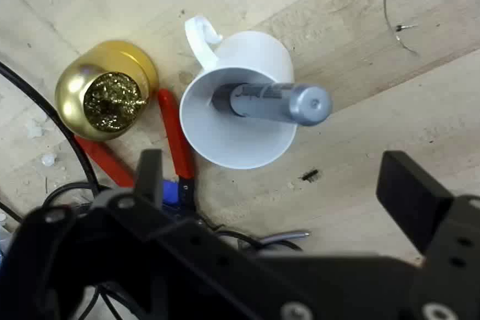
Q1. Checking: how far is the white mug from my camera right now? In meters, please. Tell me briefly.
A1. It's 0.263 m away.

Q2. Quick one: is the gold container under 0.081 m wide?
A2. Yep

